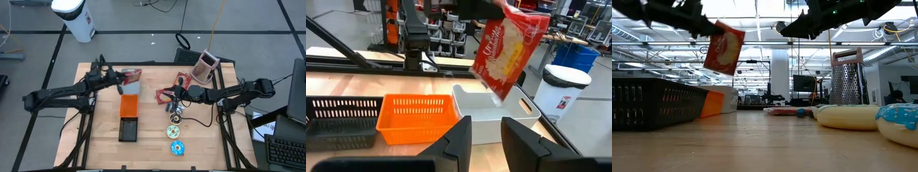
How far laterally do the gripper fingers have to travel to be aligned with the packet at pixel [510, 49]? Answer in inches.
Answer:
2.0 inches to the right.
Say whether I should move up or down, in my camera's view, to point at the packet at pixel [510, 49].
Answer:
Up.
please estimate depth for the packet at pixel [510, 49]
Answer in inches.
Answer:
Roughly 9.9 inches.
